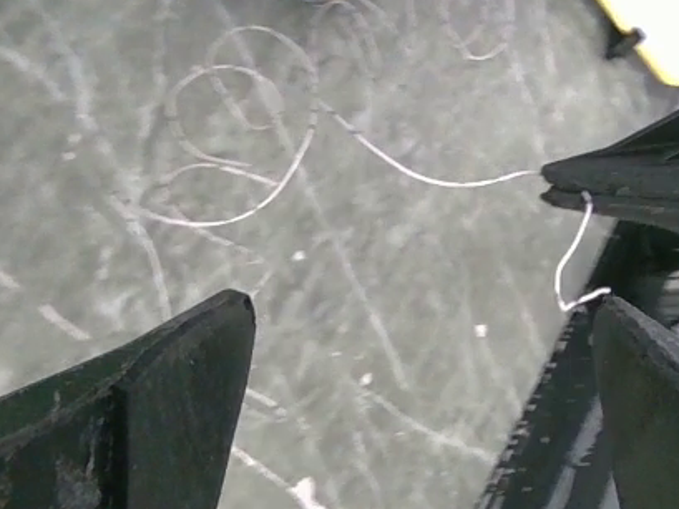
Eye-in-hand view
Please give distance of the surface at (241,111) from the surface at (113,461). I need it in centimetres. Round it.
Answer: 39 centimetres
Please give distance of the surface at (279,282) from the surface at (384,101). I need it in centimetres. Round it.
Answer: 15 centimetres
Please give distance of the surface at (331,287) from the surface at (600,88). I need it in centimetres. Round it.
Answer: 35 centimetres
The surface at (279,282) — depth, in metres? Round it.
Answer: 0.46 metres
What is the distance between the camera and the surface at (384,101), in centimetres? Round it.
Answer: 52 centimetres
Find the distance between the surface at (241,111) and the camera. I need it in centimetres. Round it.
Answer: 46 centimetres
